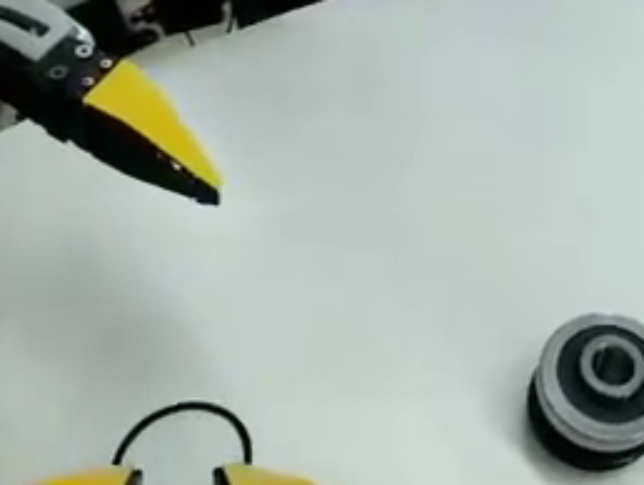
which is nearer, point column 345, row 138 or point column 315, row 16
a: point column 345, row 138
b: point column 315, row 16
-> a: point column 345, row 138
How far is point column 587, row 6 from where the picture was taken?
a: 401 millimetres
b: 797 millimetres
-> a: 401 millimetres
Say the depth of point column 323, row 118.
a: 640 millimetres
b: 303 millimetres
c: 144 millimetres
-> b: 303 millimetres
Could you tell me how far apart point column 315, row 16 and point column 163, row 146 really are?
a: 697 millimetres
b: 1194 millimetres
c: 407 millimetres
-> c: 407 millimetres
What's the distance from my viewpoint to point column 163, row 146?
a: 238 millimetres
b: 136 millimetres
-> b: 136 millimetres
